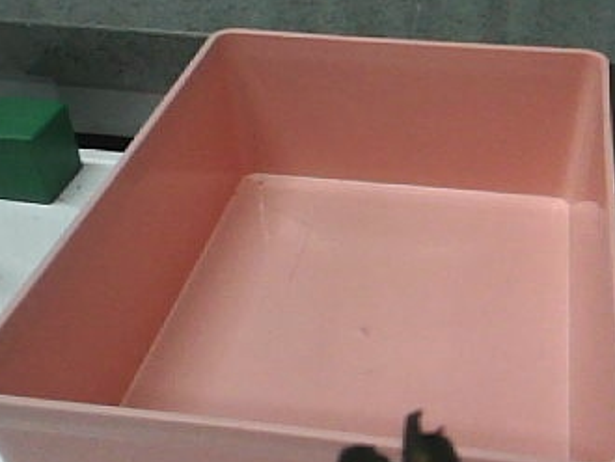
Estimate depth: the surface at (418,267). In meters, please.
0.535 meters
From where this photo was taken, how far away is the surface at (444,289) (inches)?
20.3 inches
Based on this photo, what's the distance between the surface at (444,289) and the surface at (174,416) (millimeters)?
234 millimeters
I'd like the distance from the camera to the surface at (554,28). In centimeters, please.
57.9 centimeters
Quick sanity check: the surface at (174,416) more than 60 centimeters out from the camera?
nope
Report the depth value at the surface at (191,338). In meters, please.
0.495 meters
